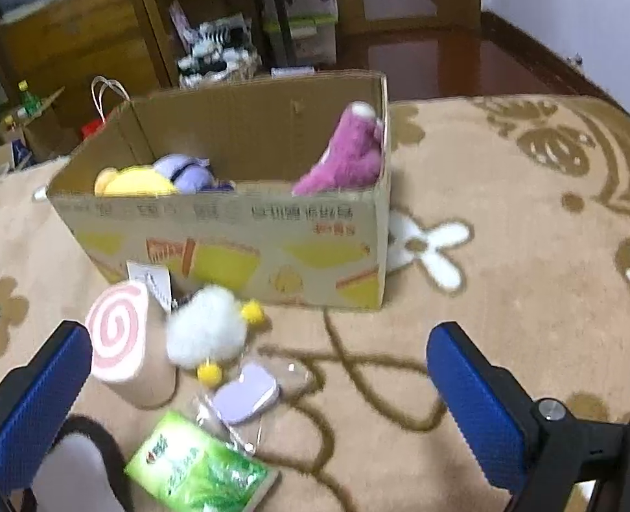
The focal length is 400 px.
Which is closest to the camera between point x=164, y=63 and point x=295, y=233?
point x=295, y=233
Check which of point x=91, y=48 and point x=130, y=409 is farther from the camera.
point x=91, y=48
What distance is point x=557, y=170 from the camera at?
339 millimetres
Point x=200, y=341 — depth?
244 millimetres
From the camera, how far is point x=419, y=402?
232 millimetres
